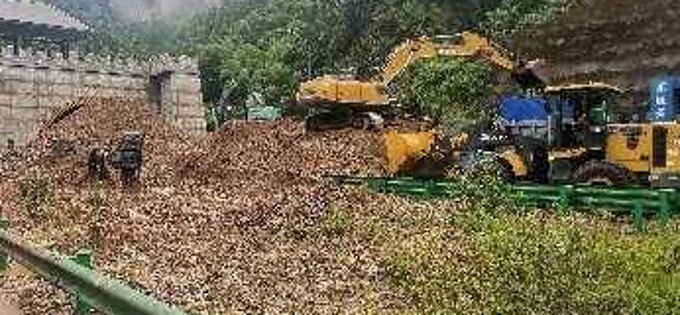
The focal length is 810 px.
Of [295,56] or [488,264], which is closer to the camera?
[488,264]

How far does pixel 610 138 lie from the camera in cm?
1750

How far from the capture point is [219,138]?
2993 centimetres

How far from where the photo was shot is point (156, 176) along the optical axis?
23310 millimetres

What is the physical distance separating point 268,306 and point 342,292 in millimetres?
1184

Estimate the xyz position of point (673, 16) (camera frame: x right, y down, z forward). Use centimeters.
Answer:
(1571, -665, 4016)

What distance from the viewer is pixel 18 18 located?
46538 mm

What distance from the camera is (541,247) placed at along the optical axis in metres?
7.34

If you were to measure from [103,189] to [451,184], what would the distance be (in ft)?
29.4

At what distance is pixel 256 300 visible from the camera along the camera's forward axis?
8.67 metres

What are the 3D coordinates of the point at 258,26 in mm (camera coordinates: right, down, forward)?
(-7028, -11191, 69464)

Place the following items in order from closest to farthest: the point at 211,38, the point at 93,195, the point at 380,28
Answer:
the point at 93,195
the point at 380,28
the point at 211,38

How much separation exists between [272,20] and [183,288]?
60.1 metres

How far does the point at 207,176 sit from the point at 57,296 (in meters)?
13.3

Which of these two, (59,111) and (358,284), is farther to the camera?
(59,111)

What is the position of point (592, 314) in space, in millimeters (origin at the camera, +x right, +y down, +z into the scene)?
(2145, 1337, 7134)

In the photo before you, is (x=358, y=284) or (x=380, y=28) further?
(x=380, y=28)

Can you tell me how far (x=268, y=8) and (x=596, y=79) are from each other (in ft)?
139

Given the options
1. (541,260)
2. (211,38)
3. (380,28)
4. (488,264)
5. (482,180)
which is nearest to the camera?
(541,260)

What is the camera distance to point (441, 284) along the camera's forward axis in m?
9.46

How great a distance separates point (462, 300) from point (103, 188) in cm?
1420

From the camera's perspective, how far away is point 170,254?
37.8ft

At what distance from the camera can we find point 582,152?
17834mm
